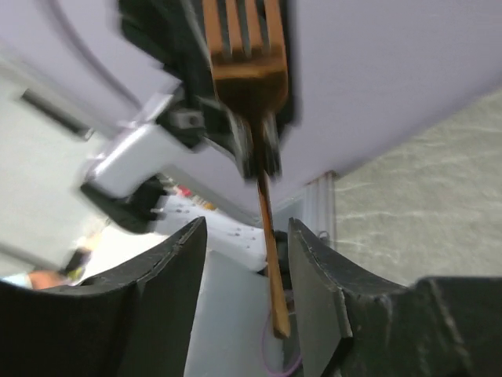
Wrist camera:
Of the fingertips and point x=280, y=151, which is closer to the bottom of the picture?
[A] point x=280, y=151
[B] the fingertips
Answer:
[B] the fingertips
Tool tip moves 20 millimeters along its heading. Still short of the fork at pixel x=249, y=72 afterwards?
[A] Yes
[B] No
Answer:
[A] Yes
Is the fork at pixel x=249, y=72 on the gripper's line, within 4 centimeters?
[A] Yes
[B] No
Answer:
[B] No
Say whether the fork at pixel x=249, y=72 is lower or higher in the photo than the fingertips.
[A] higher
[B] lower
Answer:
[A] higher
